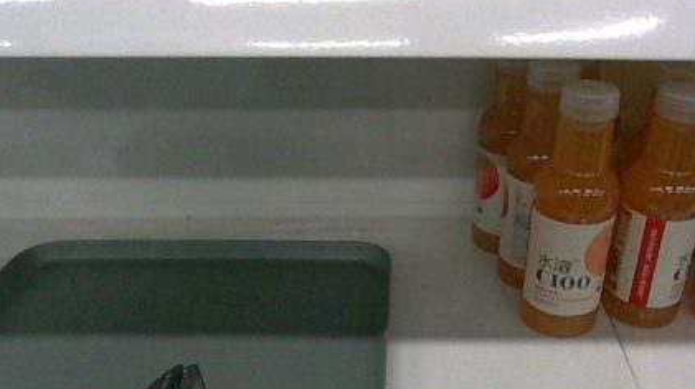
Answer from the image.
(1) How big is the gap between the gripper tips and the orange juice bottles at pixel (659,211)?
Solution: 0.433 m
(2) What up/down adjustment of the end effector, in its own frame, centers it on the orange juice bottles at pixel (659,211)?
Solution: down by 0.163 m
